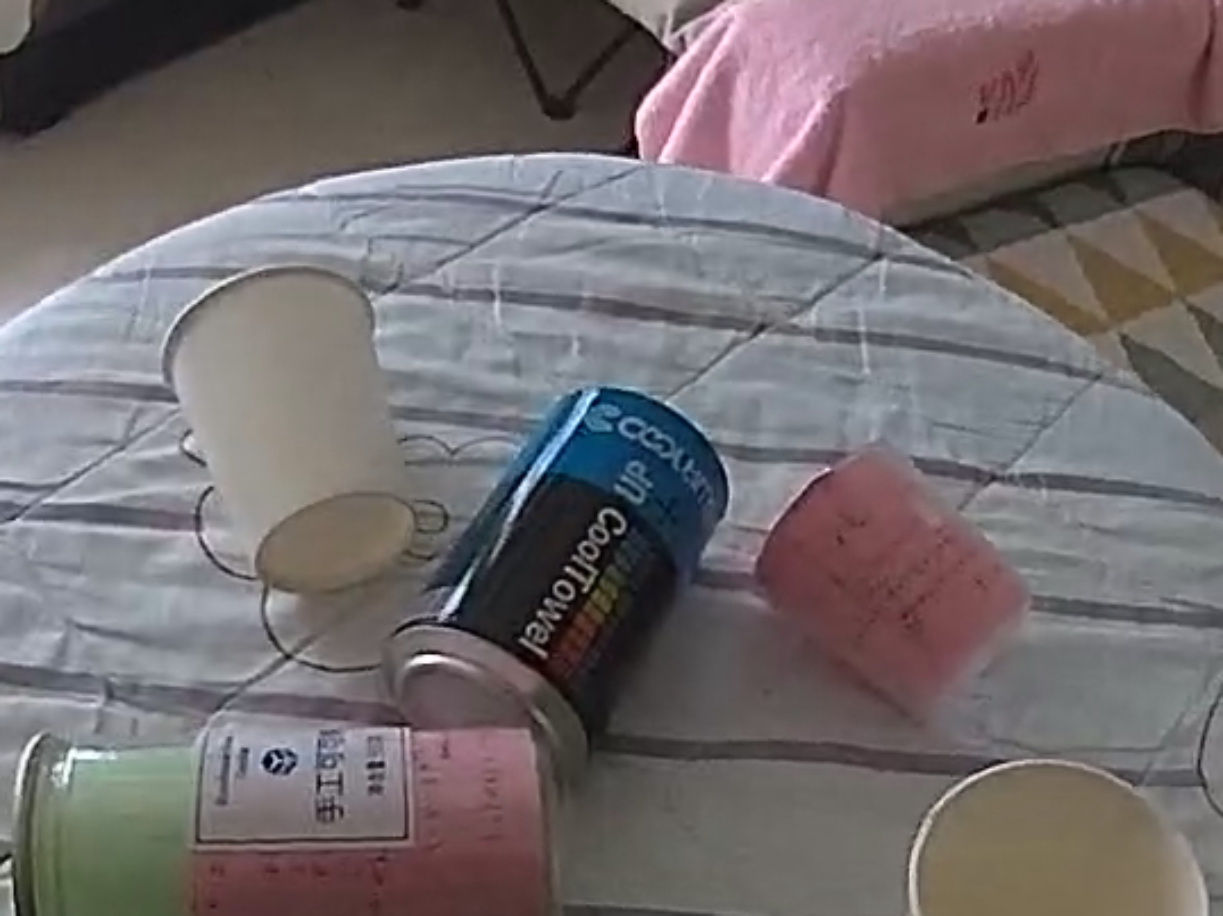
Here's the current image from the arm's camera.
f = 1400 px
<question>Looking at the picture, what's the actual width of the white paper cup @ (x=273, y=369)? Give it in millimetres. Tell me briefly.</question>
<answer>Approximately 61 mm.</answer>
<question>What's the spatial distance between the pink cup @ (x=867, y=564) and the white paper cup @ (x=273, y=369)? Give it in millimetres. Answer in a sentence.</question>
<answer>I'd say 190 mm.</answer>
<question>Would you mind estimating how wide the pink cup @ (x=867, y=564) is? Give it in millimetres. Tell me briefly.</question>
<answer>Approximately 73 mm.</answer>
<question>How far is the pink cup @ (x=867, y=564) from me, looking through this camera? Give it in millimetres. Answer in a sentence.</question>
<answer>I'd estimate 409 mm.</answer>
